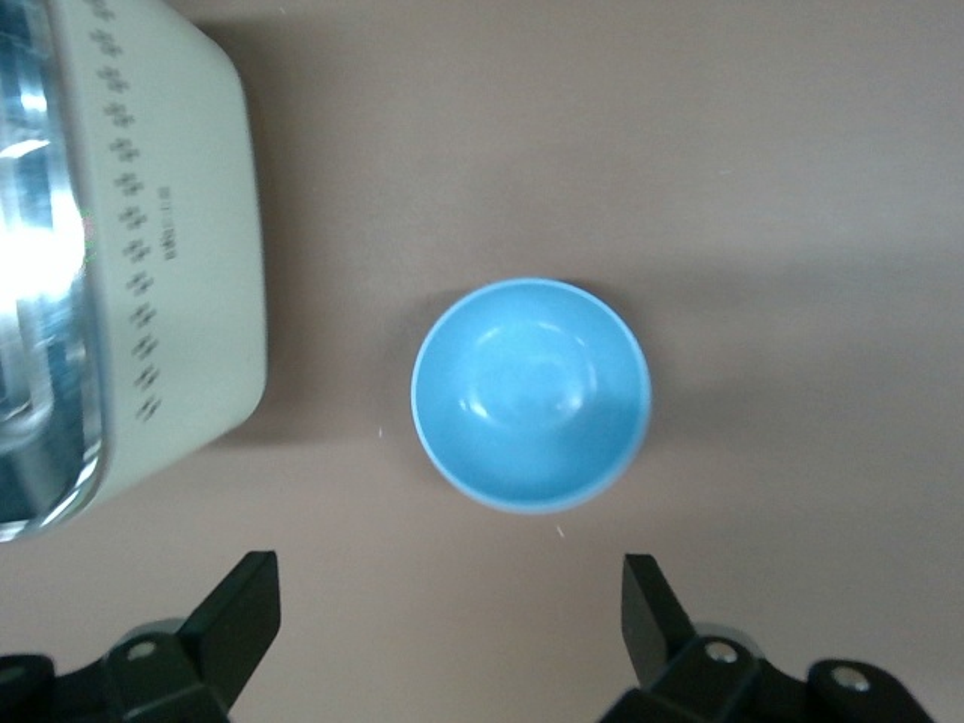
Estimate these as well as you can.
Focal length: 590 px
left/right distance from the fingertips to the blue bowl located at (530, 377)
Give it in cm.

3.7 cm right.

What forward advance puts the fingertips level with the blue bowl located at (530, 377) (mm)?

Around 204 mm.

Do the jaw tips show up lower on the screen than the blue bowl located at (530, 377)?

Yes.

